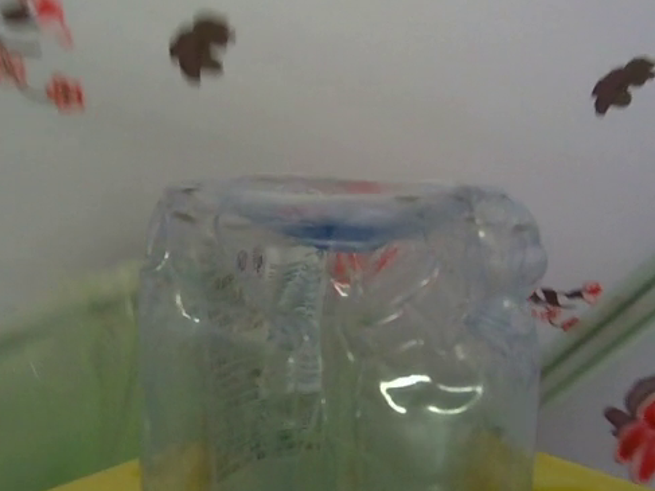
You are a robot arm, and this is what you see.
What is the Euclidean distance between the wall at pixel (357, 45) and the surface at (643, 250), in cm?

Roughly 31.5 cm.

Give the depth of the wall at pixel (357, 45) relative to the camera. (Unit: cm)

Roughly 31.2 cm.

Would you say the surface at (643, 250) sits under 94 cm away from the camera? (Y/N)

Y.

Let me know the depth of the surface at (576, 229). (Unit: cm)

Roughly 42.7 cm.

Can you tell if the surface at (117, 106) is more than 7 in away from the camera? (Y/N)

Y.

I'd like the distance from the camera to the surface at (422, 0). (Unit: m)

Roughly 0.299 m.

